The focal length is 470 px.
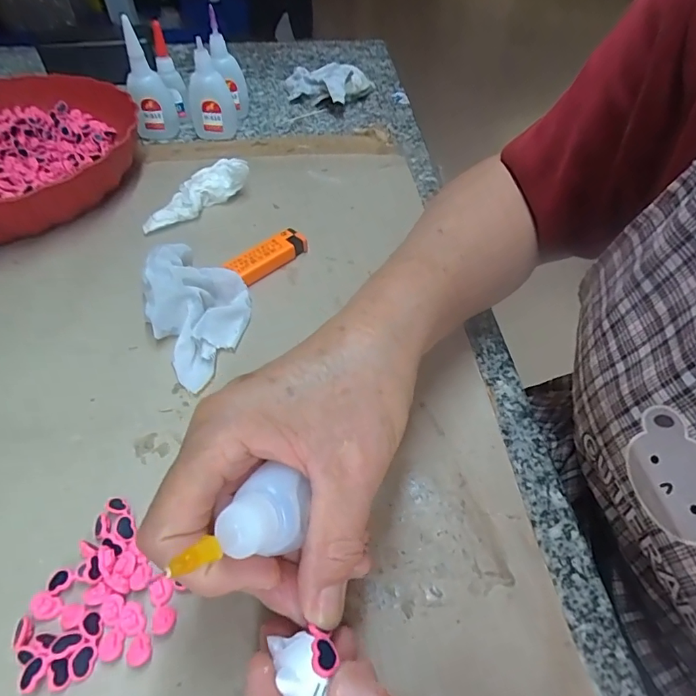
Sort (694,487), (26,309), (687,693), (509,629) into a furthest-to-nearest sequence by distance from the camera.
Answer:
(26,309)
(687,693)
(509,629)
(694,487)

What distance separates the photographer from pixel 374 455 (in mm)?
166

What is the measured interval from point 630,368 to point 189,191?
1.111 ft

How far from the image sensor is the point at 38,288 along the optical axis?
340 mm

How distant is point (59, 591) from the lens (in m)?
0.204

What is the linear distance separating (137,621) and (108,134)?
0.444m

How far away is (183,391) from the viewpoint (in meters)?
0.280

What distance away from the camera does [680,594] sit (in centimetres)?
18.4

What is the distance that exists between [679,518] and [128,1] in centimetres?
96.2

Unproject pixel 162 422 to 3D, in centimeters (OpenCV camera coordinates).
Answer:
(-10.4, 4.2, 26.6)

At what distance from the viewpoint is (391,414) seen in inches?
6.80

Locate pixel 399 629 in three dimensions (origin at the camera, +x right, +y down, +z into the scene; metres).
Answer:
(0.022, 0.119, 0.199)

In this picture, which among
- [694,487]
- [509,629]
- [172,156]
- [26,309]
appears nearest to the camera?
[694,487]

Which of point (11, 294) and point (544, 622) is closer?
point (544, 622)

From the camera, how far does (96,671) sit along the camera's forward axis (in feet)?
0.608

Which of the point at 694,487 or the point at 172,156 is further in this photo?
the point at 172,156

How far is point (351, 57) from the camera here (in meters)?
0.683

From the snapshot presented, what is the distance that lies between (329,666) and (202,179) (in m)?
0.361

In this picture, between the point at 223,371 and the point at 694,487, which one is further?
the point at 223,371

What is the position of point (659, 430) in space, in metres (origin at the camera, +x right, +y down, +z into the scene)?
(0.124, 0.033, 0.189)

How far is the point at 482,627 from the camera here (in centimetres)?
20.0

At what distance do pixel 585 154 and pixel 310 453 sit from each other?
21.6cm

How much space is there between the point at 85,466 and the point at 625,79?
32.5cm
